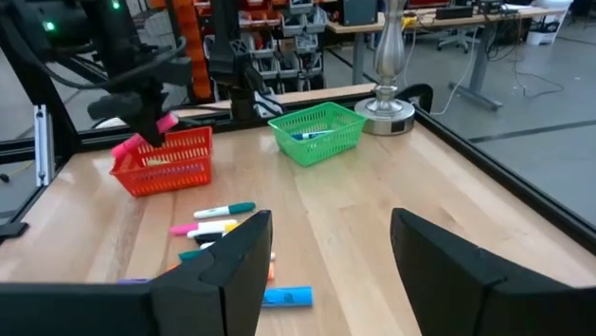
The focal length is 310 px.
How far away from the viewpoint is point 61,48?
0.340m

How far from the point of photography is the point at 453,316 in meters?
0.069

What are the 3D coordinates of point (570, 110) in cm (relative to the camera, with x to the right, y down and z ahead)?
(231.2, -48.6, 255.9)

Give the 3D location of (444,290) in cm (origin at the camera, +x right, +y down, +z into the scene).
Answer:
(3.5, 2.9, 7.2)

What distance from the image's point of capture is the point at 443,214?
1.357 feet

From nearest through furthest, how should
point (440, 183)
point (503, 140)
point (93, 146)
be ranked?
point (440, 183) → point (93, 146) → point (503, 140)

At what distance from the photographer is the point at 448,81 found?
319.0 centimetres

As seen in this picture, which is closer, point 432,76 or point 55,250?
point 55,250

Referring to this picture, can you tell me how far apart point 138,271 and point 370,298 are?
268mm

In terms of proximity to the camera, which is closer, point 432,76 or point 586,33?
point 432,76

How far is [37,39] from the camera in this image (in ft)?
1.053

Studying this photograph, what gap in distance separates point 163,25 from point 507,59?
3762 mm

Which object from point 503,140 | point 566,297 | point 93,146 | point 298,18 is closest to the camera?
point 566,297

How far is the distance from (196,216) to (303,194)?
0.159 metres

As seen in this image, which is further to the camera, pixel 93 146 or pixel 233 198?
pixel 93 146

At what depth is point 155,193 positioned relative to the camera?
49.0 cm

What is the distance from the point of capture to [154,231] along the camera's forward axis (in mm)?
418

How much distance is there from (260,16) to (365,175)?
1902 mm

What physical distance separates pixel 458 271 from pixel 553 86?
12.975ft

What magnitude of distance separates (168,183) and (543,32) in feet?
15.263

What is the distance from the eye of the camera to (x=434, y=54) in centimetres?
407.2

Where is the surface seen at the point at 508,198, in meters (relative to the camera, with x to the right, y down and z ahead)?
(0.301, 0.044, 0.433)

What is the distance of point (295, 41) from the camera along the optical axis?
6.948ft
